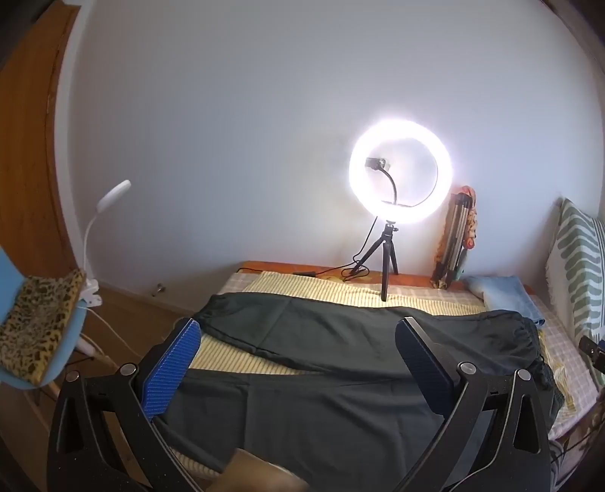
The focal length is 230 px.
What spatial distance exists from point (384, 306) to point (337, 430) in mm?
355

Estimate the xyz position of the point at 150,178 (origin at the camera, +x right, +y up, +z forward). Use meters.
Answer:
(-0.596, 0.285, 0.762)

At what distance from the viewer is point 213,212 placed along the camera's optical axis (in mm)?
766

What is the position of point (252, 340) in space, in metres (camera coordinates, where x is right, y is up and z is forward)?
(-0.097, -0.192, 0.456)

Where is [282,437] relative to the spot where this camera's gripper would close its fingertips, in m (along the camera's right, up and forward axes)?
(-0.025, -0.249, 0.135)

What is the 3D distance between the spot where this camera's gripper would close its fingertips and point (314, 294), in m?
0.492

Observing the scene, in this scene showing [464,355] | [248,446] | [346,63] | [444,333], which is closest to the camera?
[248,446]

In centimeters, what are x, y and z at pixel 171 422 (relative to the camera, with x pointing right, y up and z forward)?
(-21.2, -28.7, 26.2)

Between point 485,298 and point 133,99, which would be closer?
point 485,298

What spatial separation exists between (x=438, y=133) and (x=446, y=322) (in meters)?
0.518

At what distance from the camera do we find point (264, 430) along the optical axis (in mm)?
277

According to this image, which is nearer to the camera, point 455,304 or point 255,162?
point 455,304

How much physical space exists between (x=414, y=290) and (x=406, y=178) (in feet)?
1.079

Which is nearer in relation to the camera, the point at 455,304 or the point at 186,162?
the point at 455,304

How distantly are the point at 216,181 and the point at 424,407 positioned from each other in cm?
82.2

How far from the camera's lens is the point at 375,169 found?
57.6 cm

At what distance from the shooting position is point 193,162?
0.704 metres

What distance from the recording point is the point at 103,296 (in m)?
1.030

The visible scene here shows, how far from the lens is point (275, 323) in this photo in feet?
1.669

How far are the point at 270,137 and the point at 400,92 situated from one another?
0.404 meters

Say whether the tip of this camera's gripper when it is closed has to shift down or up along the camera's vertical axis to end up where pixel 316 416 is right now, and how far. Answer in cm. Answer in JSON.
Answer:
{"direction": "down", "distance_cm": 23.3}

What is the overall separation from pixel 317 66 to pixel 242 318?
704 mm

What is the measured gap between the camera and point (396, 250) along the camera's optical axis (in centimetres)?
69.7

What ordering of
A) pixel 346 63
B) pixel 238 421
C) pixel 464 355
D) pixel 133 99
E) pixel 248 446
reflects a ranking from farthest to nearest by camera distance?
pixel 133 99, pixel 346 63, pixel 464 355, pixel 238 421, pixel 248 446

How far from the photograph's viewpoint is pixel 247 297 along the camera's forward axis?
587mm

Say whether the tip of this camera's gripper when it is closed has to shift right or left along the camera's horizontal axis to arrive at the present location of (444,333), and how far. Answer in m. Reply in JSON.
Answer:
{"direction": "right", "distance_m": 0.323}

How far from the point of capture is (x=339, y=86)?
52.5cm
